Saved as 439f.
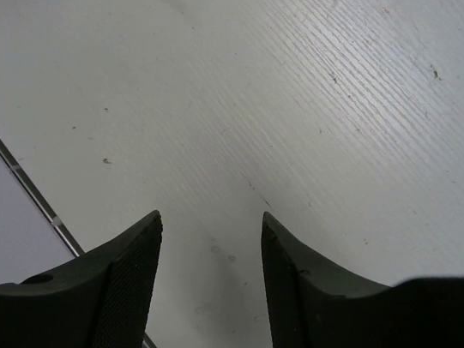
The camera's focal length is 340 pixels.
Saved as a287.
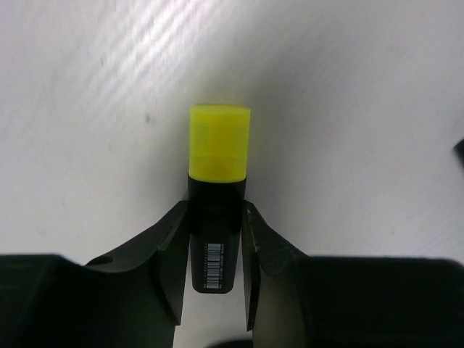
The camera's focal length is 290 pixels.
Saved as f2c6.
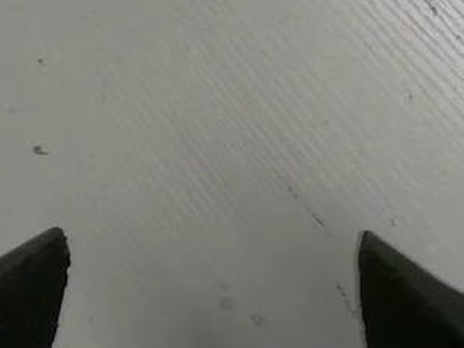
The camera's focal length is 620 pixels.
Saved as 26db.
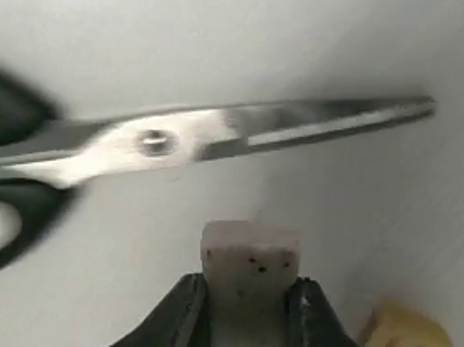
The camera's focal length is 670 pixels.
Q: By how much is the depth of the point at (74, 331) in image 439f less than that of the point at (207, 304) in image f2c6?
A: 8.4 inches
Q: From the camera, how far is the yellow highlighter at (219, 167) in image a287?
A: approximately 4.9 inches
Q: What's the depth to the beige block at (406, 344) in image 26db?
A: approximately 7.2 inches
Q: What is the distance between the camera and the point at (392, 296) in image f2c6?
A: approximately 4.6 inches
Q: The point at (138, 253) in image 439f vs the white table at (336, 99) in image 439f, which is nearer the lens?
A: the point at (138, 253) in image 439f
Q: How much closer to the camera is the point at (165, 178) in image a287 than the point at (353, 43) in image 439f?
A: 3.2 inches
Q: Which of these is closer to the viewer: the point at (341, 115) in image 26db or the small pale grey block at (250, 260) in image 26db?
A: the small pale grey block at (250, 260) in image 26db
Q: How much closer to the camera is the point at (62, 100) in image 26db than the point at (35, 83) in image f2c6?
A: 4.6 inches
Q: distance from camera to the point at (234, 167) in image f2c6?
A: approximately 10.6 inches
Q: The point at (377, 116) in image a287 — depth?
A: approximately 5.3 inches
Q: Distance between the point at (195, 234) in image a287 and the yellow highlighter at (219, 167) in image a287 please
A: approximately 1.5 inches
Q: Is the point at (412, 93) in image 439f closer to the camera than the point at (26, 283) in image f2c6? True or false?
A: false
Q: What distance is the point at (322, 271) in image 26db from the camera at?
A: approximately 7.4 inches
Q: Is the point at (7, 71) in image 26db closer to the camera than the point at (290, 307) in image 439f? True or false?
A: false
